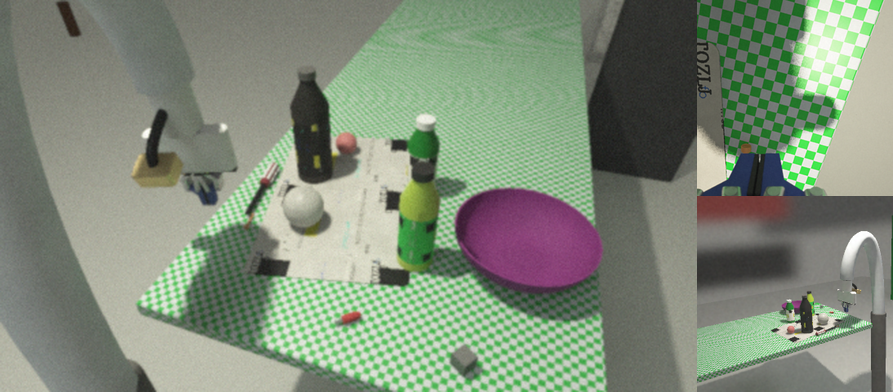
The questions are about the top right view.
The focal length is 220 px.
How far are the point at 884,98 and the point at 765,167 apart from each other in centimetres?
85.3

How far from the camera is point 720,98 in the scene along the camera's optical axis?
0.608 ft

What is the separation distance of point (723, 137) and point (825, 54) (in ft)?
0.39

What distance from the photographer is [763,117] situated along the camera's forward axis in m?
0.19

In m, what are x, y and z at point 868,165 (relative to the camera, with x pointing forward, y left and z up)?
(0.948, -0.314, -0.289)

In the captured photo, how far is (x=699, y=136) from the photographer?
19.6 cm

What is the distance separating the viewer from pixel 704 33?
0.17 meters

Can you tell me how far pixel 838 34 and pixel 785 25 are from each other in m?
0.04

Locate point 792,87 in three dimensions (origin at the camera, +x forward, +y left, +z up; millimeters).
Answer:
(184, 3, 9)

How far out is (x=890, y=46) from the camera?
0.81 m

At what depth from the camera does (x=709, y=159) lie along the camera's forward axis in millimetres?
203

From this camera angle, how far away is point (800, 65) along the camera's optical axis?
0.586 ft

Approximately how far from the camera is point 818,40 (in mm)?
173

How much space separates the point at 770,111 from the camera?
19.0cm

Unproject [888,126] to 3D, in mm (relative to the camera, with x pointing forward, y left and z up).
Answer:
(897, -375, -116)
